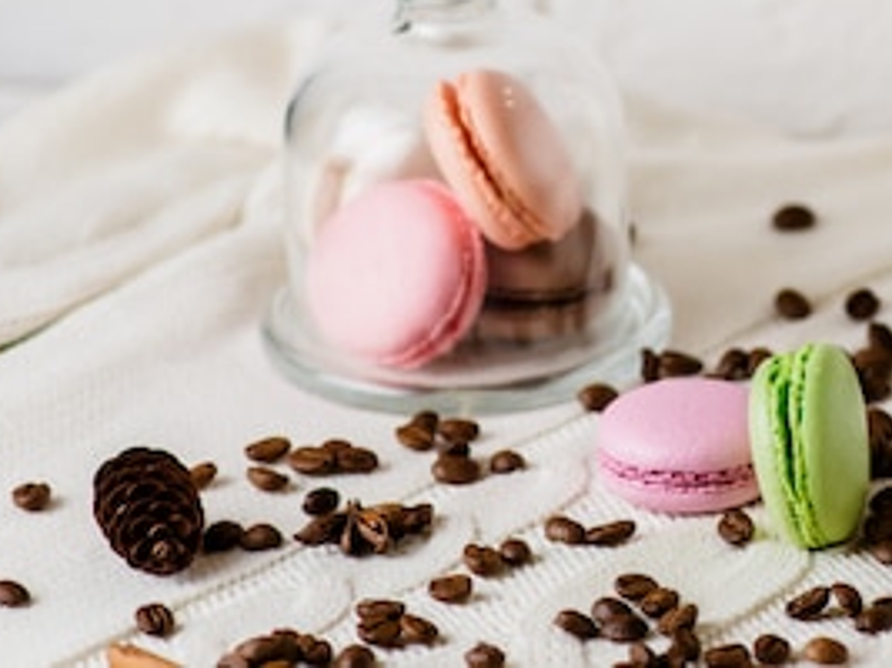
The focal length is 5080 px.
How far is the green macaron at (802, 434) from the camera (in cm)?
119.9
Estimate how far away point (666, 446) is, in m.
1.22
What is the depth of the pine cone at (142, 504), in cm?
119.1
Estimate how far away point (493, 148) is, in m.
1.30
